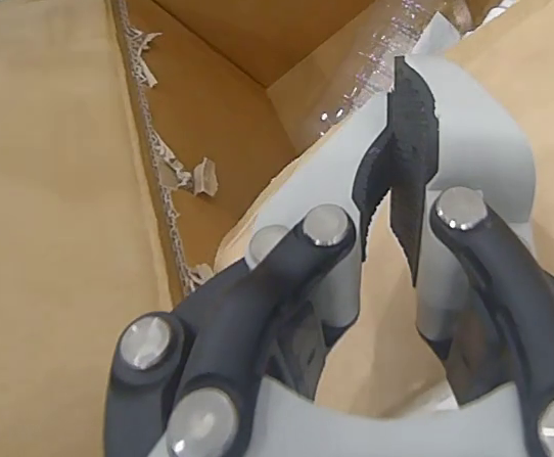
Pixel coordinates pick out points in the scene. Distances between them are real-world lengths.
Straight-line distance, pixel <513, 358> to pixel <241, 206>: 20.5 centimetres.
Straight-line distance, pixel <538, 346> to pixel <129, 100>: 22.1 centimetres.
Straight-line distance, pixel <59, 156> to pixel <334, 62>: 20.5 centimetres.
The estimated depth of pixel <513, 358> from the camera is 6.8 centimetres.
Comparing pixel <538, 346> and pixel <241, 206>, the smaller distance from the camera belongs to pixel <538, 346>.
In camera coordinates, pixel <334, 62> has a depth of 36.4 centimetres.
